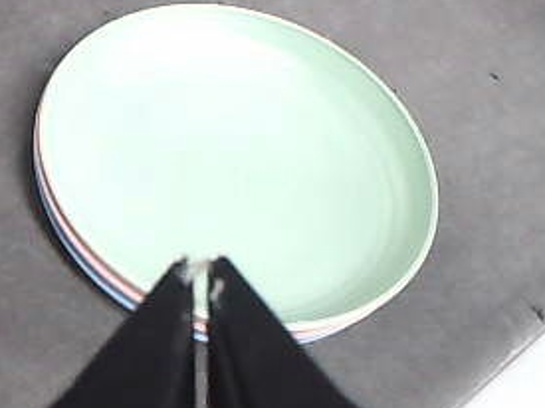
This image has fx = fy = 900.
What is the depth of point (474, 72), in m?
0.578
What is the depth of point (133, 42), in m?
0.496
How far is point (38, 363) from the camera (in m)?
0.396
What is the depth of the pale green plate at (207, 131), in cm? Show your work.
True span ≈ 20.8 cm
Edge pixels: (38, 117), (435, 204)
Span in pixels = √((435 − 38)² + (204 − 117)²) = 406 px
Distance = focal length × true span / span in pixels = 900 × 20.8 / 406 = 46.1 cm
